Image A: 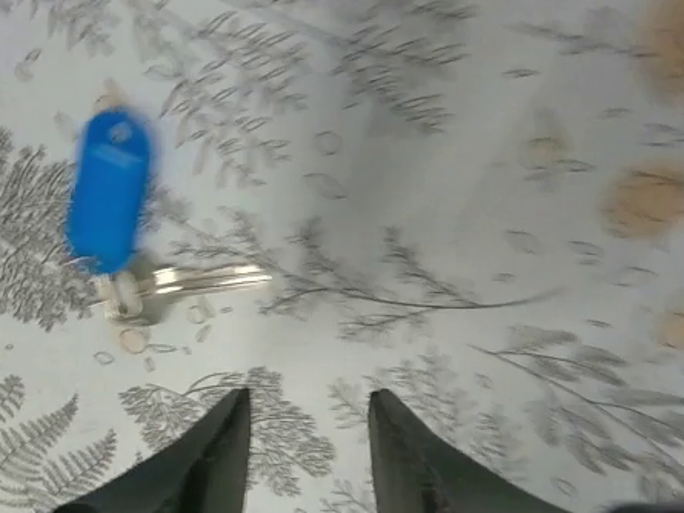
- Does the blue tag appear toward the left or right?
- left
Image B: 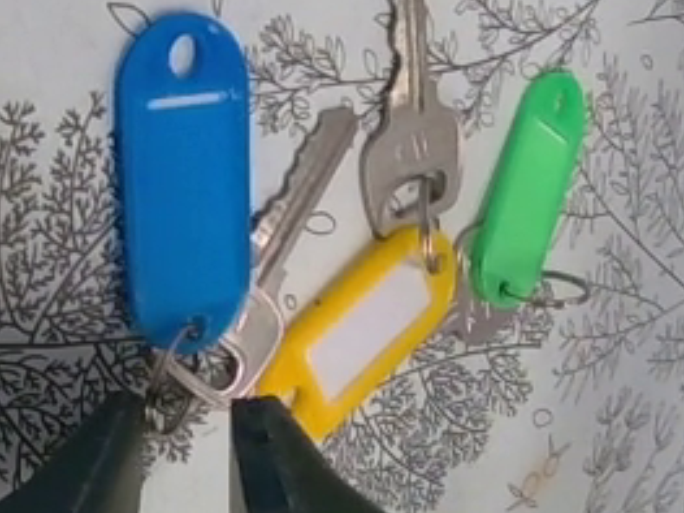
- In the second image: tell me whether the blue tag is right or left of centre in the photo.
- left
